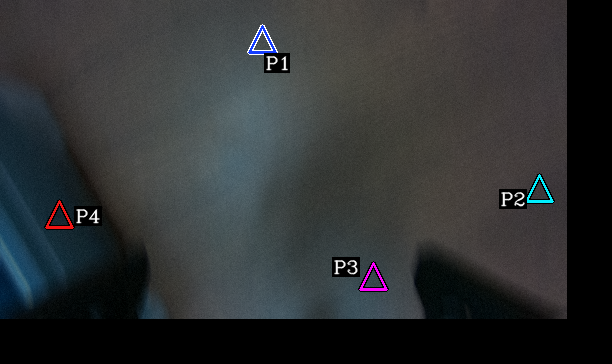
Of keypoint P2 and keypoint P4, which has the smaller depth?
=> keypoint P4
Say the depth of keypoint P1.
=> 0.321 m
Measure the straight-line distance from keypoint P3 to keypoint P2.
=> 0.217 m
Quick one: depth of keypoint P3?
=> 0.327 m
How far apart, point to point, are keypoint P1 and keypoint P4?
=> 0.262 m
